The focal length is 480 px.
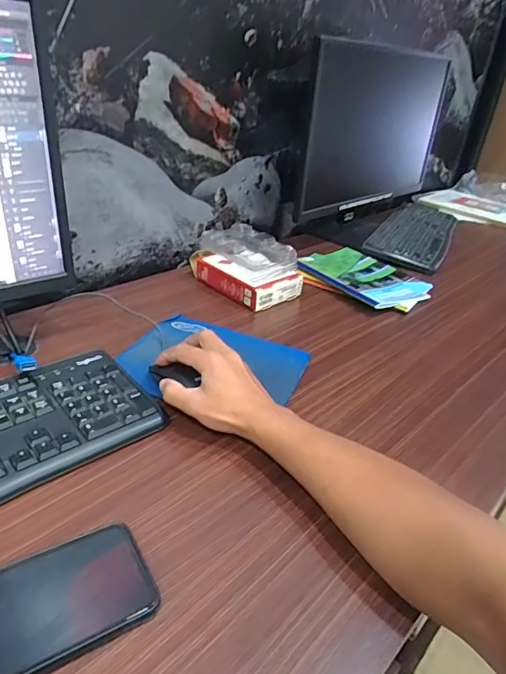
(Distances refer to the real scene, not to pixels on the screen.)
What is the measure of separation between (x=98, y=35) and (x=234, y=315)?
16.07 inches

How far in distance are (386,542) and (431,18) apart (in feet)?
4.143

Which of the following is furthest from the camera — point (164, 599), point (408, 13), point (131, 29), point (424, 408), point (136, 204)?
point (408, 13)

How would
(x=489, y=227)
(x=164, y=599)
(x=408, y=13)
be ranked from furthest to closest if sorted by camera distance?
(x=489, y=227) → (x=408, y=13) → (x=164, y=599)

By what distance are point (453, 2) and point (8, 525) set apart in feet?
4.885

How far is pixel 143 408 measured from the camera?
0.483 metres

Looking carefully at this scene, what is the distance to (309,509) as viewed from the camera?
41.2 centimetres

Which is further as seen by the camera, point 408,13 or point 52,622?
point 408,13

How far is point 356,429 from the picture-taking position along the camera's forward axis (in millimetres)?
523

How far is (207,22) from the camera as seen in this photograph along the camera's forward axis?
0.733m

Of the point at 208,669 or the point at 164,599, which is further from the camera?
the point at 164,599

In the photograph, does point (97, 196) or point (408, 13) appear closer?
point (97, 196)

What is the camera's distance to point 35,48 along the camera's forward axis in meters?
0.467

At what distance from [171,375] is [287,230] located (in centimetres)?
61.8

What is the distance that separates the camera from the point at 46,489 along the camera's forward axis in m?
0.397

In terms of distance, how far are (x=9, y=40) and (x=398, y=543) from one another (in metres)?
0.545

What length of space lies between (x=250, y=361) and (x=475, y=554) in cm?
36.2

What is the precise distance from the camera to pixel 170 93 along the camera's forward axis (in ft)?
2.419

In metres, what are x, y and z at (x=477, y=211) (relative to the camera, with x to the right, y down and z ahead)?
(0.664, -0.370, 1.427)

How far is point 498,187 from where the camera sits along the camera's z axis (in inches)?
61.52

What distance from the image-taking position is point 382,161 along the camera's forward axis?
1.237m

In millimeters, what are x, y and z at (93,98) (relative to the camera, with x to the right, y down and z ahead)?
(-214, -321, 659)

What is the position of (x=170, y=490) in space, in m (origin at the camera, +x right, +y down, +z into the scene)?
(-0.073, 0.136, 0.419)
